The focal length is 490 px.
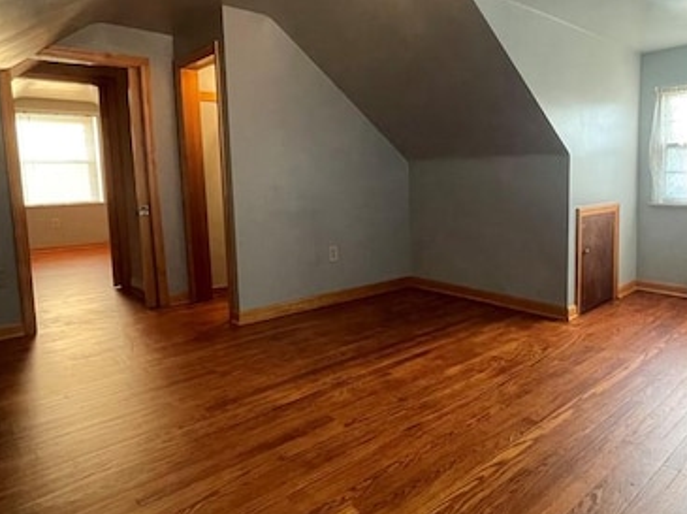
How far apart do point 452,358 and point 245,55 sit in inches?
98.8

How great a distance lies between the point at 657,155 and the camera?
12.6 ft

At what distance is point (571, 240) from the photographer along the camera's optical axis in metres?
3.36

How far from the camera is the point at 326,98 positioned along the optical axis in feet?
13.0

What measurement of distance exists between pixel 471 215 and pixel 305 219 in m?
1.39

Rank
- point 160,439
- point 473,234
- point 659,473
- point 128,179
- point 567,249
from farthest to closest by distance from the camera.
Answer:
1. point 128,179
2. point 473,234
3. point 567,249
4. point 160,439
5. point 659,473

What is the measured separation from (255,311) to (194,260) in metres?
0.99

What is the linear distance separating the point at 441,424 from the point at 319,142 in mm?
2571

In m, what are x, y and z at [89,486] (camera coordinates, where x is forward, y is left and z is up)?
(1.95, 0.86, -0.79)

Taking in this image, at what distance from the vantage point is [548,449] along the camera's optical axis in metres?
1.86

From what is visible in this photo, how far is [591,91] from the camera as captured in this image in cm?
338

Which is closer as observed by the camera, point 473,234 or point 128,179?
point 473,234

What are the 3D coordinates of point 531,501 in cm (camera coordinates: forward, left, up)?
(159, -64, -80)

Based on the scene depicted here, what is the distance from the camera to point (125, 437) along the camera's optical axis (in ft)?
7.45

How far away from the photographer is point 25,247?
3.63m

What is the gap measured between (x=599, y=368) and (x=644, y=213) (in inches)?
86.2

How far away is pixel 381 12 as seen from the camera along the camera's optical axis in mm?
2891

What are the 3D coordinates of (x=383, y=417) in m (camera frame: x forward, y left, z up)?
(2.25, -0.20, -0.71)

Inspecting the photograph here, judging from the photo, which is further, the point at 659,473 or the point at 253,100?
the point at 253,100

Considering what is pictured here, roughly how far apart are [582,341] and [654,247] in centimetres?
173

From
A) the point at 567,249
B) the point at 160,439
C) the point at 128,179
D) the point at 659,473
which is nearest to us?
the point at 659,473

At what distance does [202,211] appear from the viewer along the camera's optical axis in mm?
4444

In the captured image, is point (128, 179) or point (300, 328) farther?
point (128, 179)
